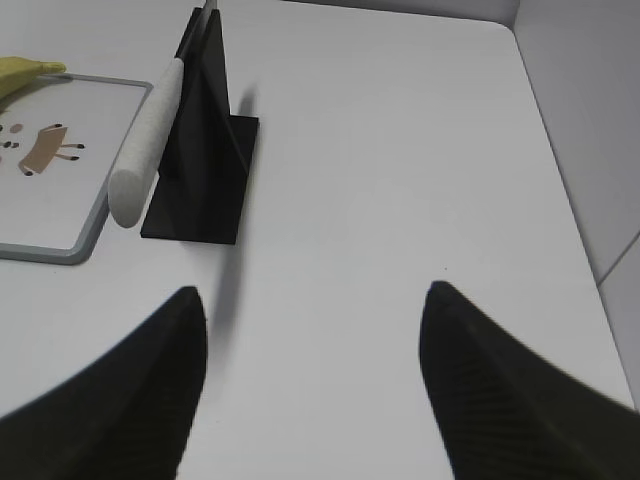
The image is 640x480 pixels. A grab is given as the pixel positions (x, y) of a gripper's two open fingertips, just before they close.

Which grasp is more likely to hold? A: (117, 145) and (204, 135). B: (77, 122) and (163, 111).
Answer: A

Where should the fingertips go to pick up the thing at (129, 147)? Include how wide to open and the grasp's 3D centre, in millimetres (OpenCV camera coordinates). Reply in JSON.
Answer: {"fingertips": [[122, 125], [211, 131]], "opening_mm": 57, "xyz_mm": [-101, -60, 320]}

